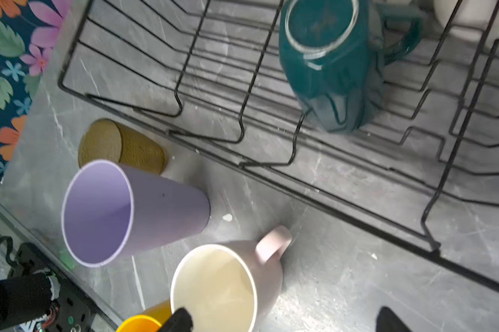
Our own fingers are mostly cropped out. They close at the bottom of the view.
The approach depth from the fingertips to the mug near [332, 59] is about 4.4 inches.
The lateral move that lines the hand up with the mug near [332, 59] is 1.4 inches right.
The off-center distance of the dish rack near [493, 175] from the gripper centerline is 7.9 inches right.
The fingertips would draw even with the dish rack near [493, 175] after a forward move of 5.9 inches.
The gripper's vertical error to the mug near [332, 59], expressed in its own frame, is 3.1 inches up.
